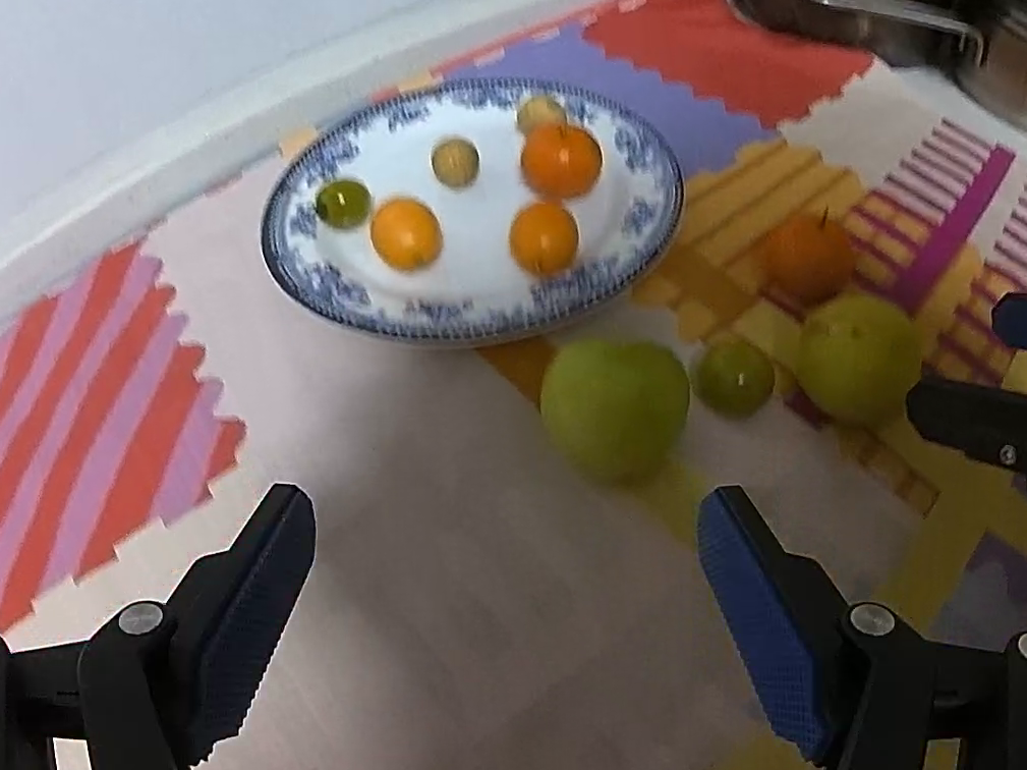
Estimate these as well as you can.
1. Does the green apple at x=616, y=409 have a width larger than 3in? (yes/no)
No
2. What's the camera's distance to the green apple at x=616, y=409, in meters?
About 0.191m
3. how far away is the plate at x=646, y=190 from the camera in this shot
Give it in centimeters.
About 30.6cm
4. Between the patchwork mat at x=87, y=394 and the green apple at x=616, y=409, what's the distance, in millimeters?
About 255mm
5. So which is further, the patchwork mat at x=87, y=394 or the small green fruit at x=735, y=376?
The patchwork mat
